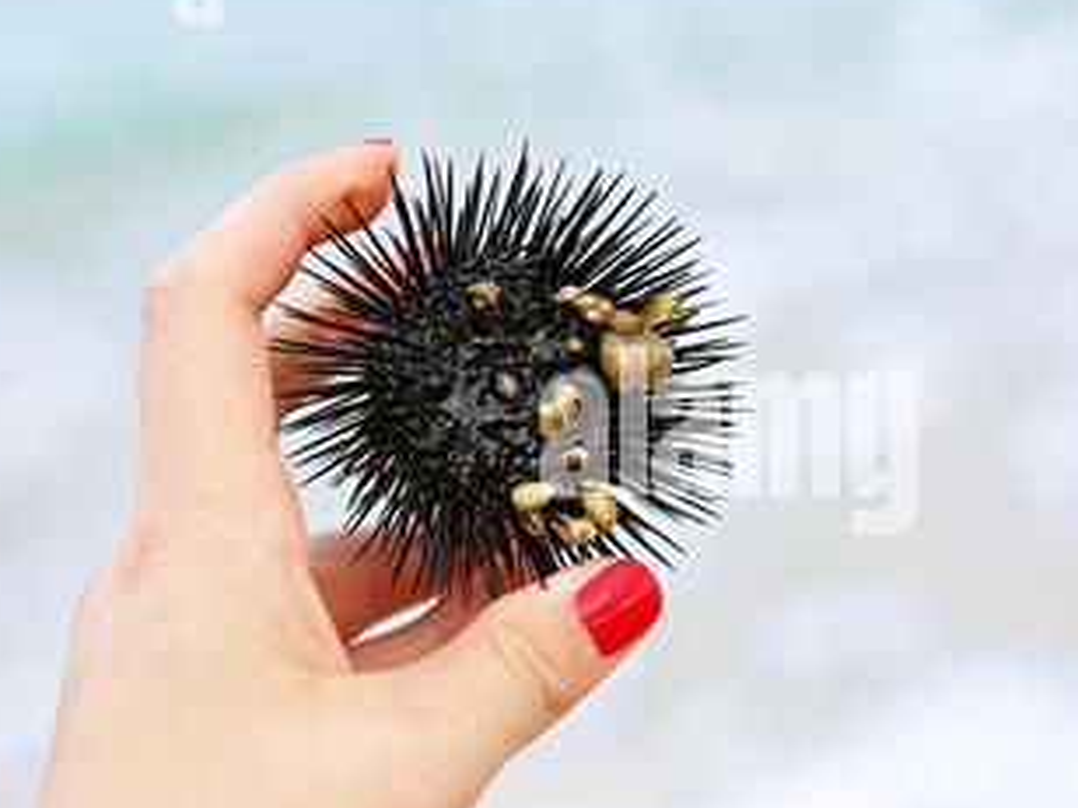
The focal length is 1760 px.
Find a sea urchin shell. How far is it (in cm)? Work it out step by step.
Pixel: (512, 376)
Endpoints: (288, 393), (736, 348)
Apparent span = √((736 − 288)² + (393 − 348)²) = 450 px
Physical span ≈ 7.0 cm
Distance = focal length × physical span ÷ apparent span = 1760 × 7.0 ÷ 450 = 27.4 cm
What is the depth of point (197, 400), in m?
0.258
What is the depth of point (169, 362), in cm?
26.2
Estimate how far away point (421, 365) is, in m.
0.266
